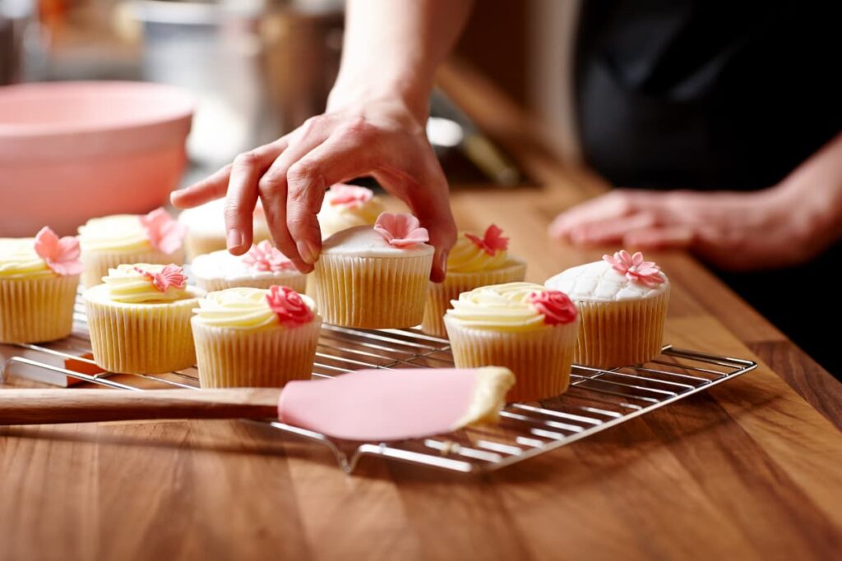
From the lens, the white fondant topped cupcake at pixel (612, 279) is about 94.3 centimeters away.
A straight line from the white paper cupcake liner at pixel (519, 356) to pixel (243, 172) would be 20.0 centimeters long.
The distance from the camera to the cupcake at pixel (517, 335) is 87.9 centimeters.
In camera coordinates, the white paper cupcake liner at pixel (519, 356) has a depth of 87.3 centimeters.
The extra depth of pixel (772, 177) over pixel (243, 172) is 39.9 centimeters.
Looking through the camera, the pale yellow frosting at pixel (241, 309) is about 89.5 centimeters away.
Comparing pixel (705, 24) and pixel (667, 356), the smaller distance from the camera belongs to pixel (667, 356).
The cupcake at pixel (517, 335) and the pale yellow frosting at pixel (241, 309) sit about 15.4 centimeters from each other.
